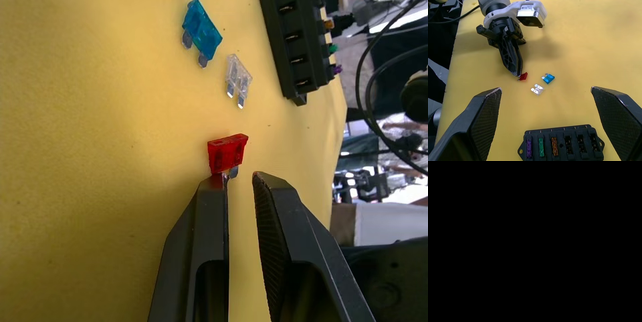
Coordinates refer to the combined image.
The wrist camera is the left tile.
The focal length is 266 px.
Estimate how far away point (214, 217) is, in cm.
7.0
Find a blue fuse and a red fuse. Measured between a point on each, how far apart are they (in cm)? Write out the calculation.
Blue fuse: pixel (201, 38), depth ≈ 10.3 cm
Red fuse: pixel (227, 153), depth ≈ 10.2 cm
Offset in the image plane ≈ 4.5 cm
Depth offset = 10.3 − 10.2 = 0.1 cm
Straight-line distance = √(offset in the image plane² + depth offset²) = √(4.5² + 0.1²) = 4.5 cm
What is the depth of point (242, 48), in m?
0.138
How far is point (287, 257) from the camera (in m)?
0.058
